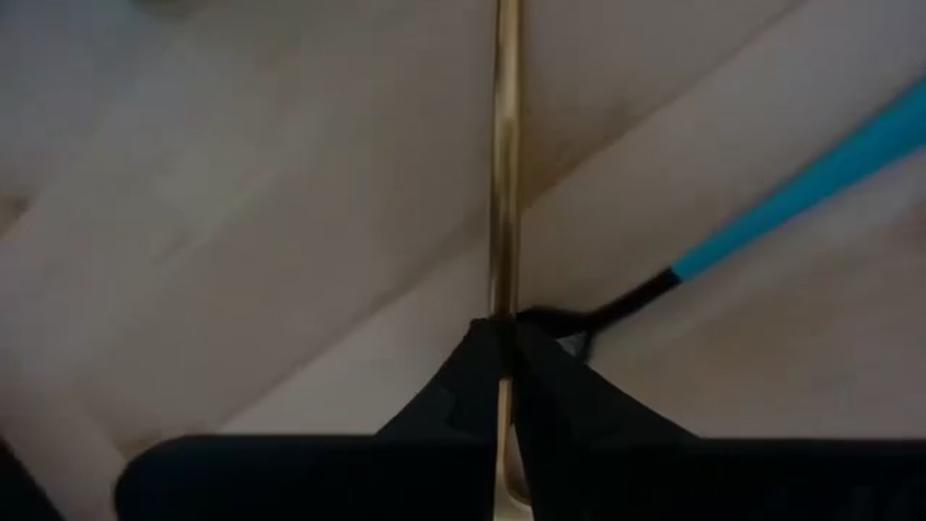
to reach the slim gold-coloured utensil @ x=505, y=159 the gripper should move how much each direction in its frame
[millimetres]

left 1 mm, then up 41 mm, then forward 14 mm

